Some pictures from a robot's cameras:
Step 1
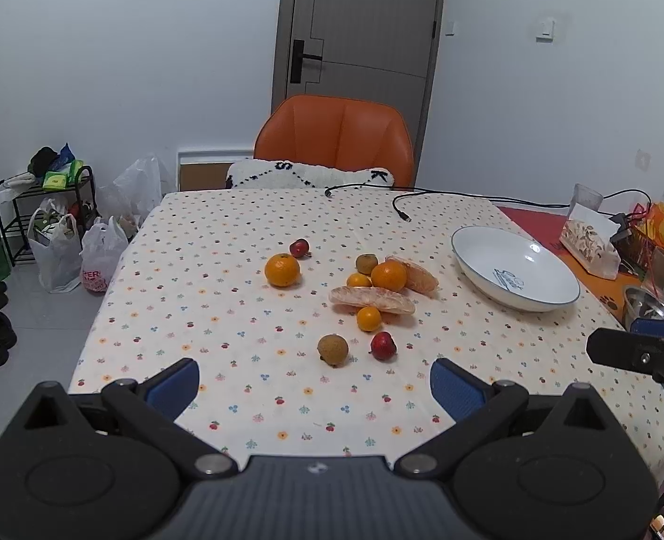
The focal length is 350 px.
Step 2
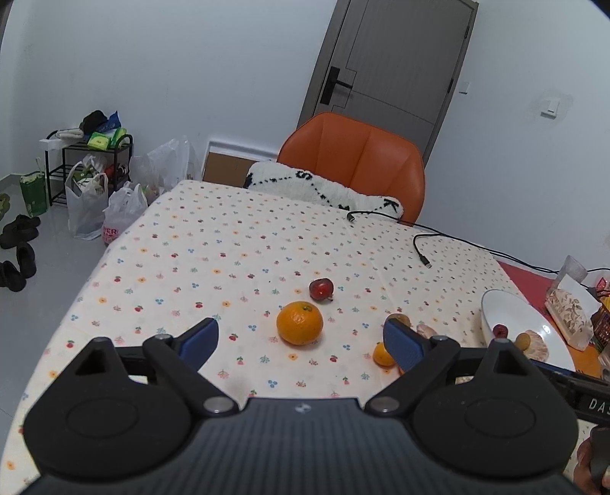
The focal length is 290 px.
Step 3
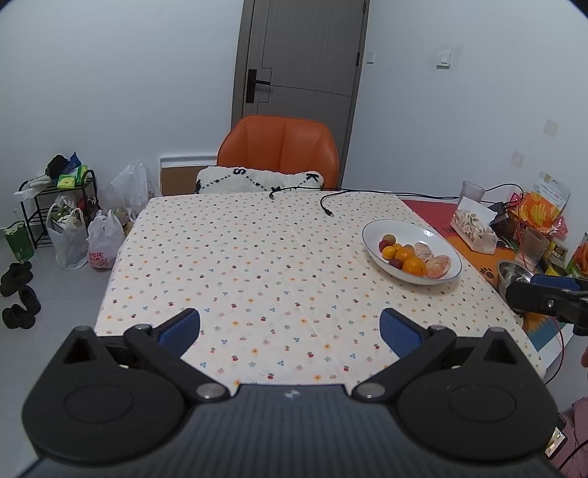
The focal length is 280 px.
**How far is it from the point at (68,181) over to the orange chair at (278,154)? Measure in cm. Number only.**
143.0

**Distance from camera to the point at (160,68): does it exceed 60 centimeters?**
Yes

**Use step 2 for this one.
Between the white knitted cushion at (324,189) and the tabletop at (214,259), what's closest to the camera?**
tabletop

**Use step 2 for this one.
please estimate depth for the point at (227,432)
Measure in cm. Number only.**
4.9

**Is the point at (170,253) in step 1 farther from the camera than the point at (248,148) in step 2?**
No

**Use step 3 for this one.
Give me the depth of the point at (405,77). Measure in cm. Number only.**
127.1

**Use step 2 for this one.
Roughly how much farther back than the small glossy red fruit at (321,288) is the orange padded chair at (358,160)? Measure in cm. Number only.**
61.4

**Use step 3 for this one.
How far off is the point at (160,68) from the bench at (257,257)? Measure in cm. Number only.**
165.4

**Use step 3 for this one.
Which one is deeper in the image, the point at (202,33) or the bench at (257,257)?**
point at (202,33)

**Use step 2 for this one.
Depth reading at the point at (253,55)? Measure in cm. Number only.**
130.6

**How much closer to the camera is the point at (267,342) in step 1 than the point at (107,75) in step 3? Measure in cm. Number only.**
90.1

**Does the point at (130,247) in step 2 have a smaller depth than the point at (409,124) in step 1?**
Yes

